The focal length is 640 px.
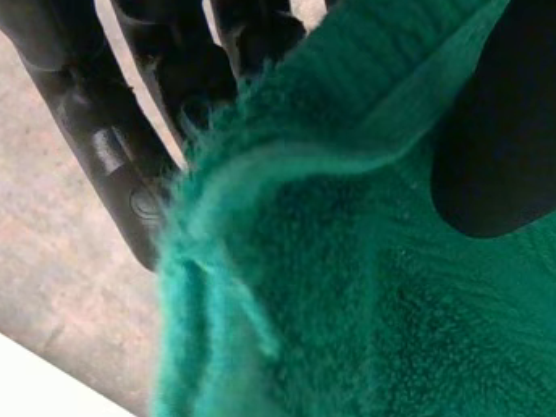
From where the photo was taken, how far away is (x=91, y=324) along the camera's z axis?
2.133 feet

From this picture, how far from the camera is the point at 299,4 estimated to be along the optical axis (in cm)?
61.0

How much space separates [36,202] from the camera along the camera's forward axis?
24.58 inches

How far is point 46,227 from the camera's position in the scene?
62.9cm

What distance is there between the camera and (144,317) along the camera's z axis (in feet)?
2.143

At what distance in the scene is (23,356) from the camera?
0.626 meters
